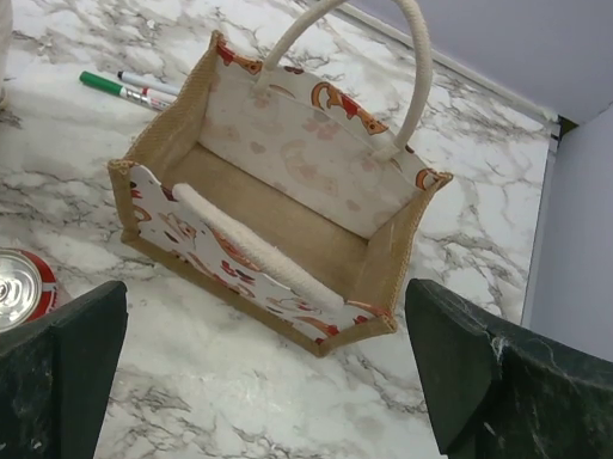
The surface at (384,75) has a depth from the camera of 23 inches.
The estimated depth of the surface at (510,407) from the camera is 3 inches.
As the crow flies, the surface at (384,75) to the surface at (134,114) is 12 inches.
